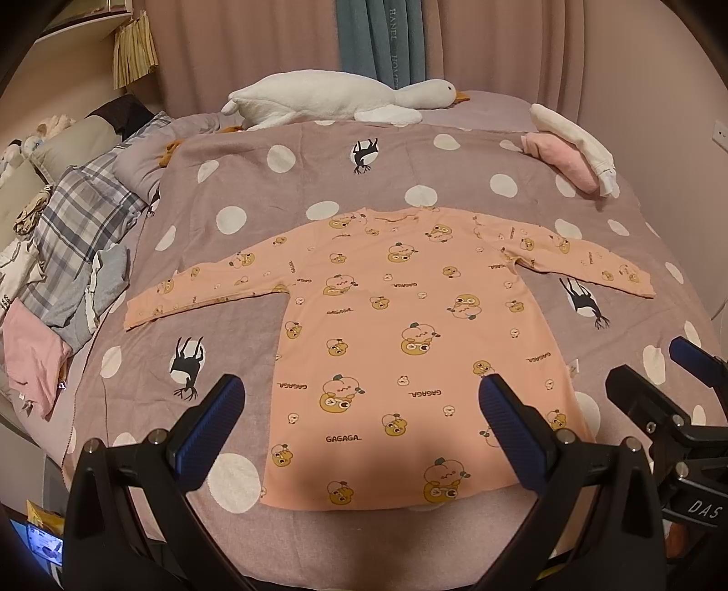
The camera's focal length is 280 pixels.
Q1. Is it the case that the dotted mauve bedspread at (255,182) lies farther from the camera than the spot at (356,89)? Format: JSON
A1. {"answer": false}

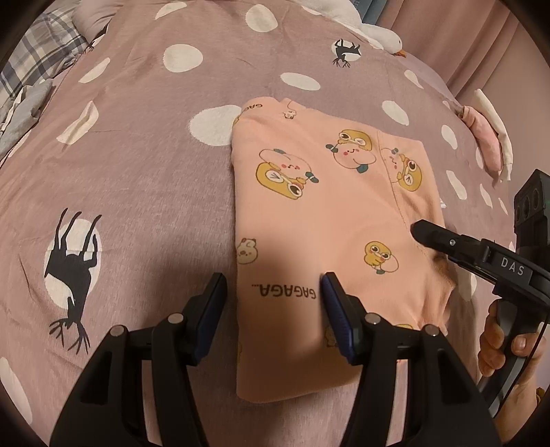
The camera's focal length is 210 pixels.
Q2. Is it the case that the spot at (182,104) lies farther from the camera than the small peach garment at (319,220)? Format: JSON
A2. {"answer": true}

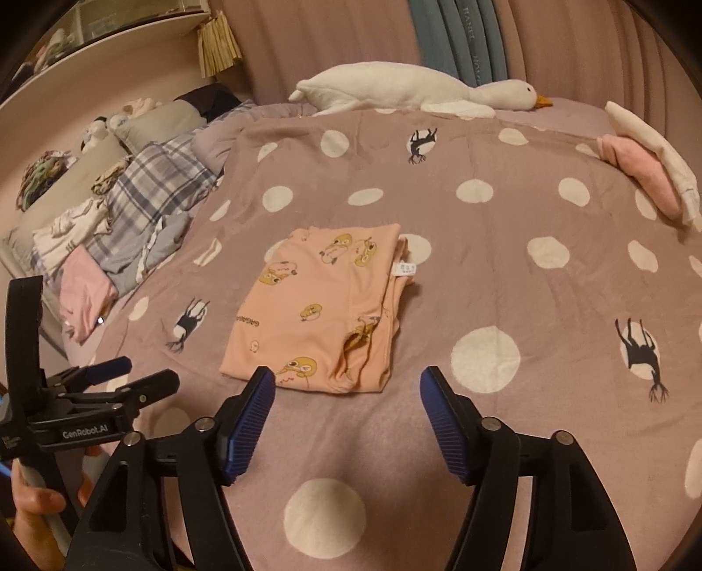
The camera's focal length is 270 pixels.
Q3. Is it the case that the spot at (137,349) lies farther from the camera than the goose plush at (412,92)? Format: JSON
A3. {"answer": false}

